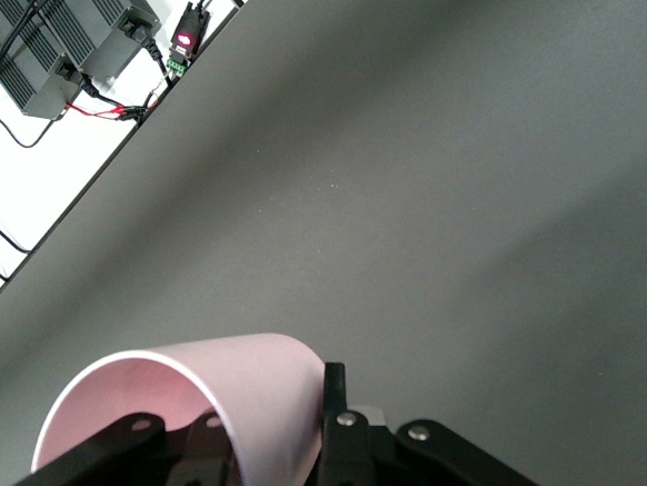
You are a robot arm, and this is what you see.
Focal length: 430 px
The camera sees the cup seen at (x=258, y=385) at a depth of 12 centimetres.
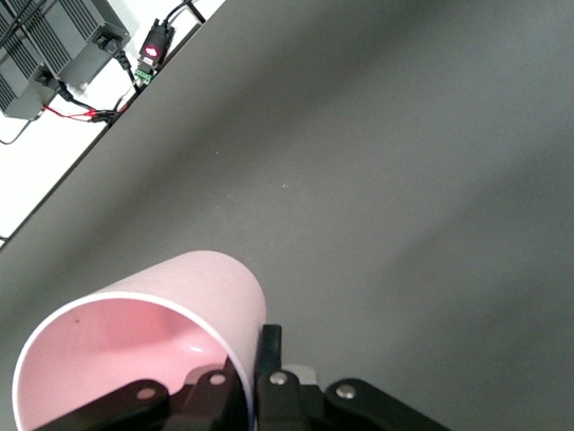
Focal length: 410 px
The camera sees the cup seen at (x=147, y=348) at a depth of 19 centimetres.
